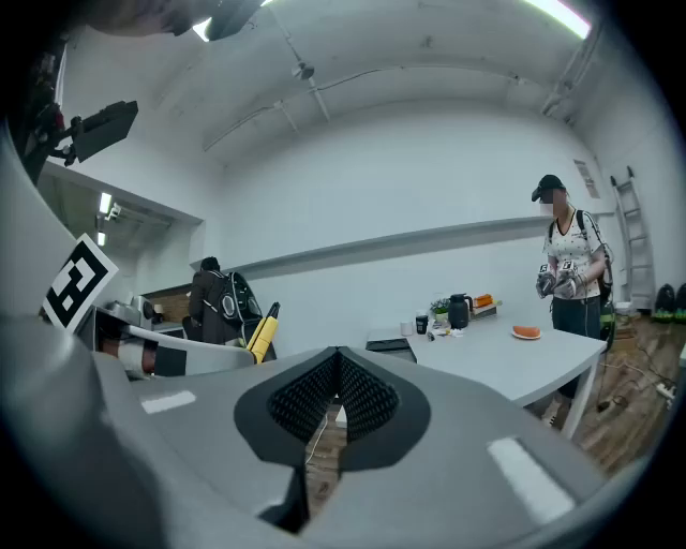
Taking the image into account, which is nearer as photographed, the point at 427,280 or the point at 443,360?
the point at 443,360

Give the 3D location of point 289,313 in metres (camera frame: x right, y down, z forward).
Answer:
(-0.545, 0.421, 1.607)

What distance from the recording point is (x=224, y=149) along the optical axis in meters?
1.80

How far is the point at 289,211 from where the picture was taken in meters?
1.57

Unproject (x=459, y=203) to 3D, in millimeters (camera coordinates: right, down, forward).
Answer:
(983, -588, 1133)

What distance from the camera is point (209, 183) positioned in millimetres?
1842

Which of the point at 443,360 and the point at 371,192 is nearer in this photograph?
the point at 443,360

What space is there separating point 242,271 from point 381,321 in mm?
1701

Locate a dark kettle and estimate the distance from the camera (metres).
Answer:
(461, 311), 0.940 metres

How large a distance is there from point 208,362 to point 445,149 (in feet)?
6.54

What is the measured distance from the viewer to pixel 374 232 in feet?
4.29

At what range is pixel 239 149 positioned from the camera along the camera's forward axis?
73.45 inches

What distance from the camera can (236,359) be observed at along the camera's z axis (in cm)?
12.0

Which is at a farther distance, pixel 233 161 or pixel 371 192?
pixel 233 161

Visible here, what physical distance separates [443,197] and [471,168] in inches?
18.55

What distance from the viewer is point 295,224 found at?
1.53 meters

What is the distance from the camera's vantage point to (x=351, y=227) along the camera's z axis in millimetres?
1369

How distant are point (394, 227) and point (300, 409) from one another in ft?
4.44
